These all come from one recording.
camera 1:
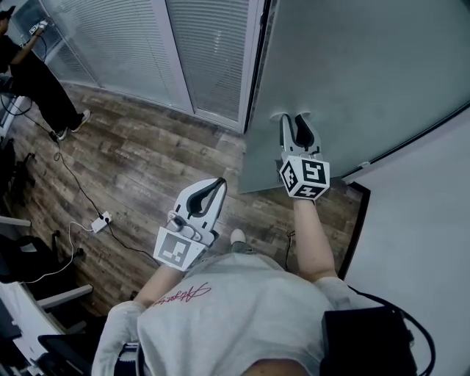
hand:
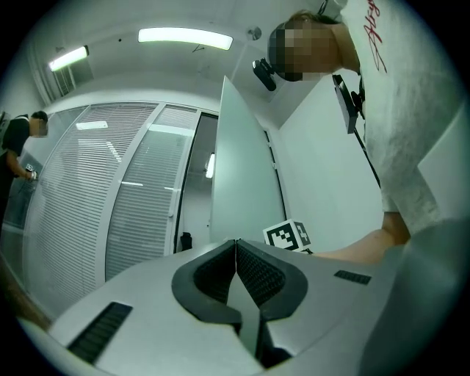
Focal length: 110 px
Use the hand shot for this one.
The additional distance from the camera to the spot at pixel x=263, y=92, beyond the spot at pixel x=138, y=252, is 1.459 m.
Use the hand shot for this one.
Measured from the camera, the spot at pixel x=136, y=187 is 0.594 m away.
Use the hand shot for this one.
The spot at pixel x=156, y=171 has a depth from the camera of 0.684 m.
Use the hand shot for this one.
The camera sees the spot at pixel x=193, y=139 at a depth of 0.891 m.
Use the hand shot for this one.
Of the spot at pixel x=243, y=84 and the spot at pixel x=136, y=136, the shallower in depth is the spot at pixel x=136, y=136.
